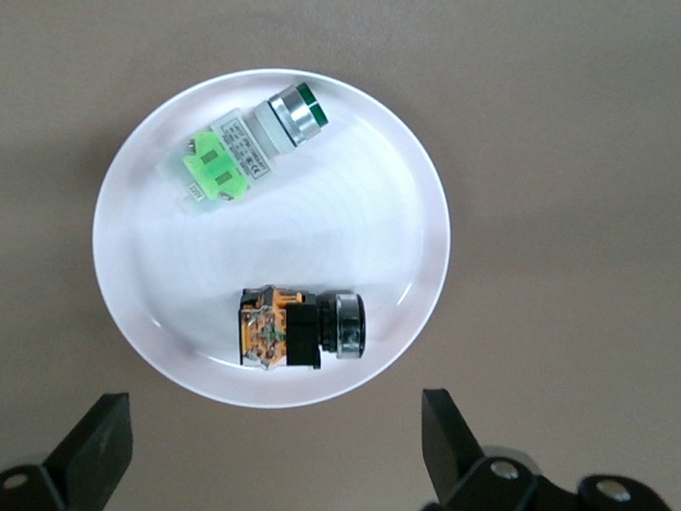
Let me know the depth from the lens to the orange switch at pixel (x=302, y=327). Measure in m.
Approximately 0.259 metres
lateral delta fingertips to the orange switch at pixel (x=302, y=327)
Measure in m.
Right 0.009 metres
